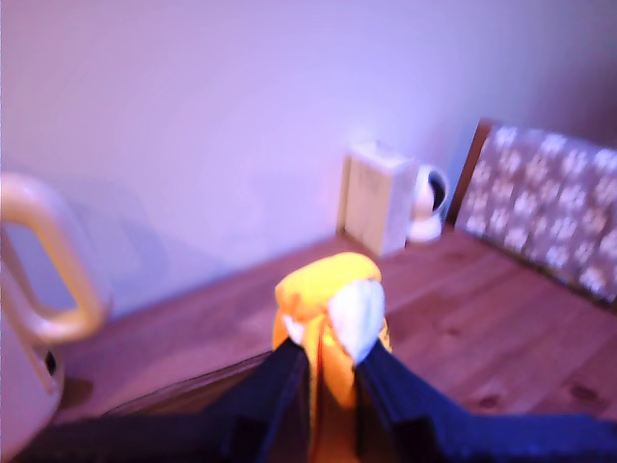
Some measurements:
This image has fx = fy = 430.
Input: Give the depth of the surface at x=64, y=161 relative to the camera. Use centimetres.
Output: 42.4 cm
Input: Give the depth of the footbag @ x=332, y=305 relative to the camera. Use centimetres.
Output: 10.2 cm
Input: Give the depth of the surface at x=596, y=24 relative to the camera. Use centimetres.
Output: 82.5 cm
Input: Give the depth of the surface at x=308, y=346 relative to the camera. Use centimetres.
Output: 10.5 cm
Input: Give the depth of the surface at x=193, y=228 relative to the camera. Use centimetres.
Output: 54.7 cm
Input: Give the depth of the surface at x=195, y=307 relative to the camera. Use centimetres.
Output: 56.4 cm
